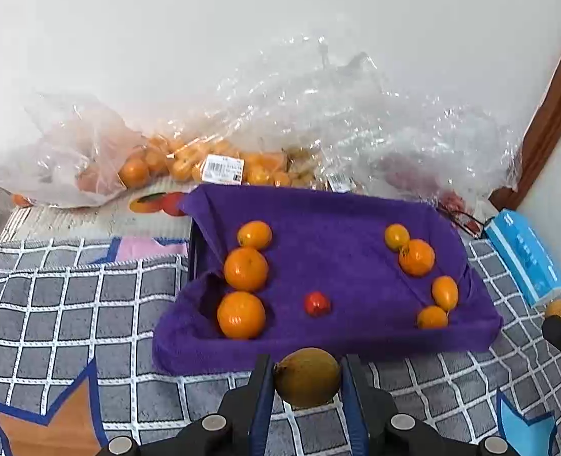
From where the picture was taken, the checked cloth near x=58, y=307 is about 24.1 centimeters away.
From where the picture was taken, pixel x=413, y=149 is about 38.0 centimeters away.
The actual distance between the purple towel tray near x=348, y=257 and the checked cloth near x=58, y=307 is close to 31.7 centimeters.
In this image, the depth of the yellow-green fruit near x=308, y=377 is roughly 10.1 centimeters.
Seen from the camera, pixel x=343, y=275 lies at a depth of 32.7 centimeters.
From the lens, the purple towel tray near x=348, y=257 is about 35.2 centimeters away.
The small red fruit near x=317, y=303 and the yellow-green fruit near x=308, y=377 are 17.3 centimeters apart.
